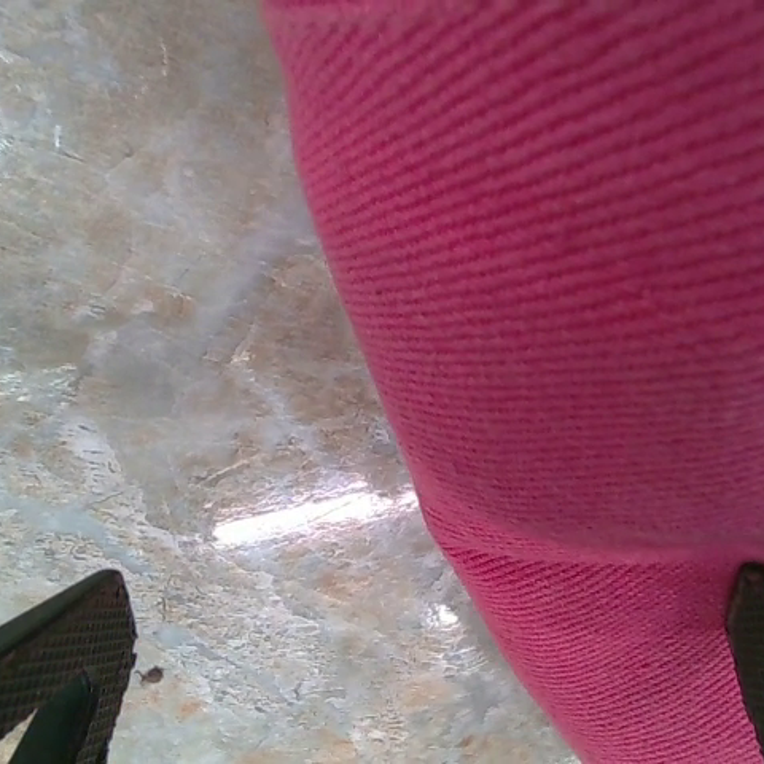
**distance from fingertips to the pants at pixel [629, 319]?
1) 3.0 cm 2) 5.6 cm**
2

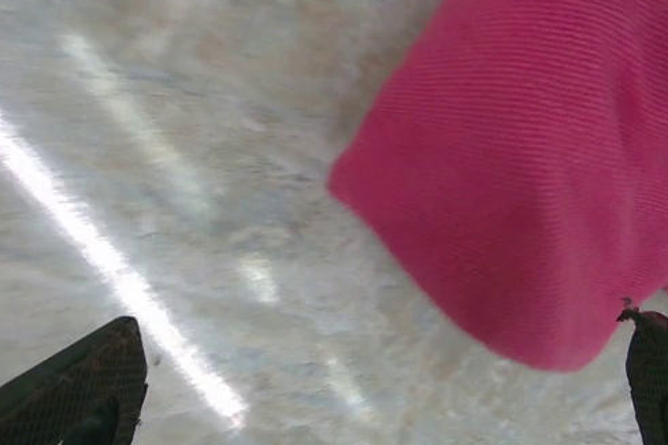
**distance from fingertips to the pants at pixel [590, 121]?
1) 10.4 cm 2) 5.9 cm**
2

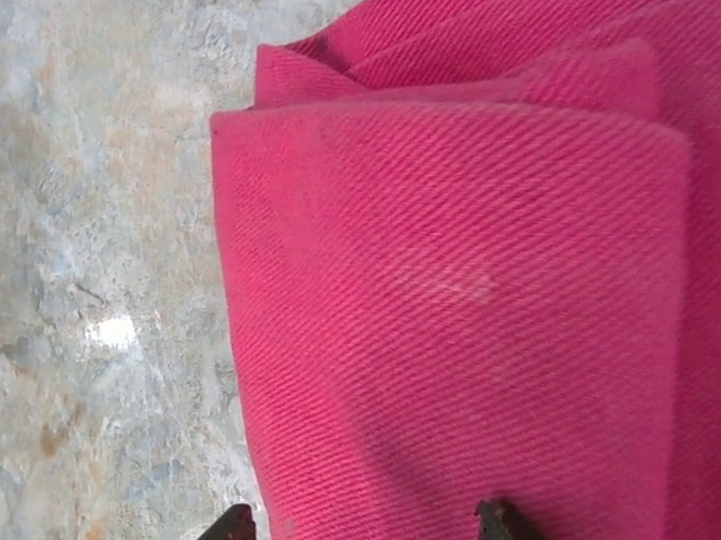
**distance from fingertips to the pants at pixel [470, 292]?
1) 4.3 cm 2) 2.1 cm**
1

